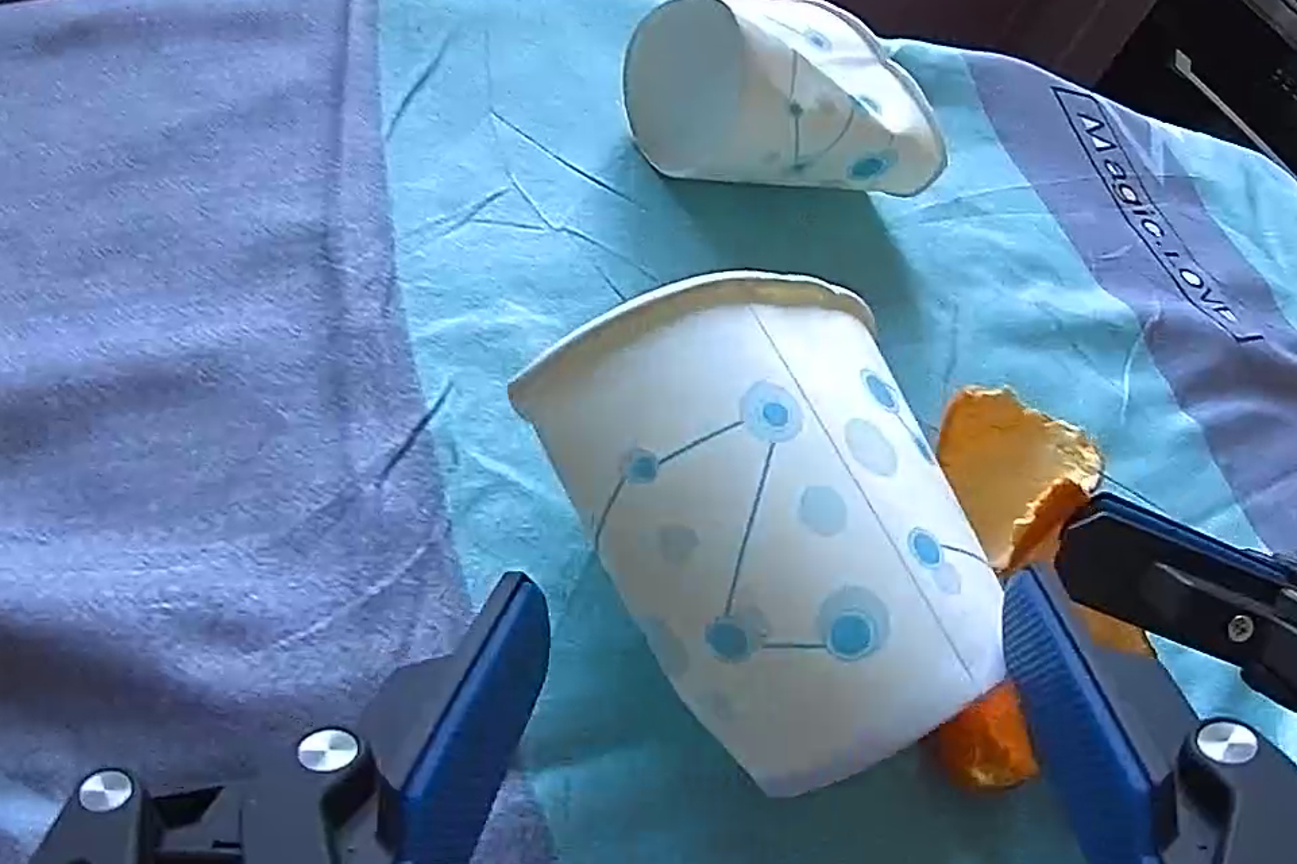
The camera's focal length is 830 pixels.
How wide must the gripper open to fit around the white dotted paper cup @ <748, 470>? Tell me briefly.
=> Around 2 in across.
